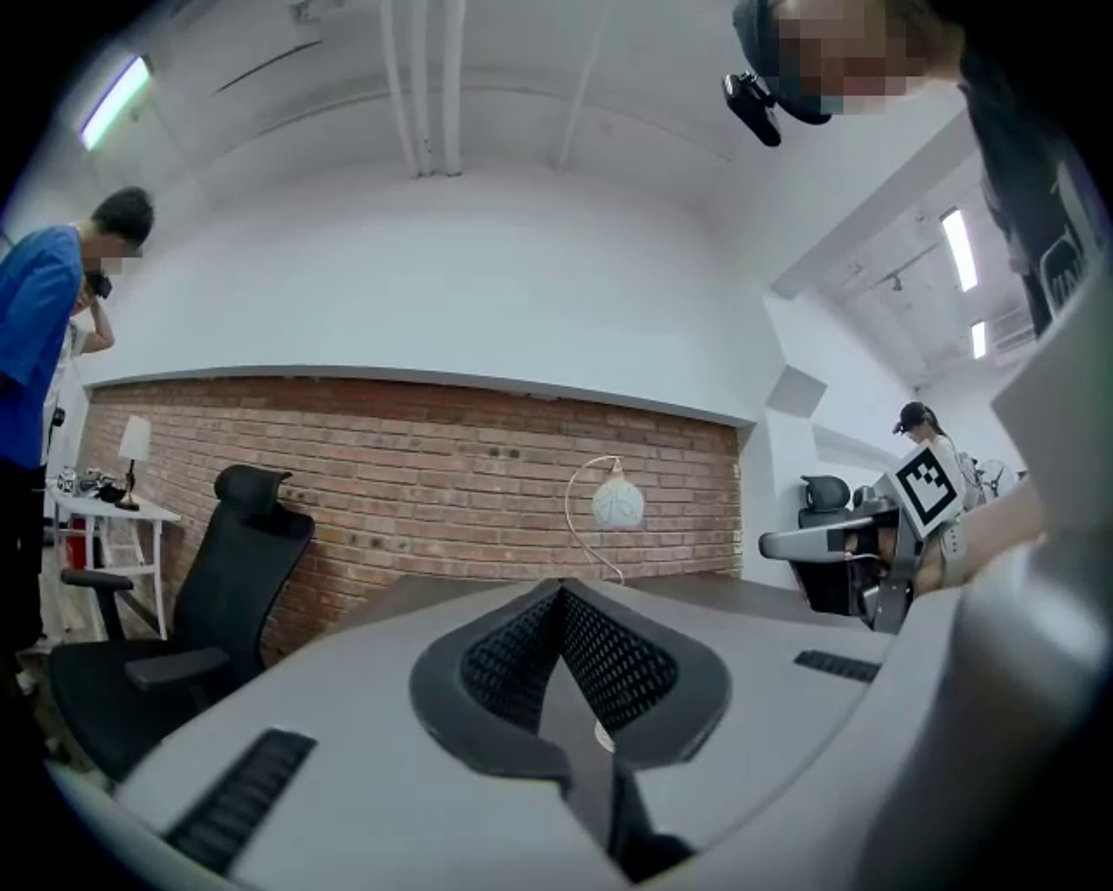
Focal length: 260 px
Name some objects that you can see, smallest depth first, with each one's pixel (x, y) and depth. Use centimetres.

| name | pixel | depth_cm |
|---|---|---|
| white shade table lamp | [618, 503] | 62.0 |
| white globe lamp | [618, 503] | 62.0 |

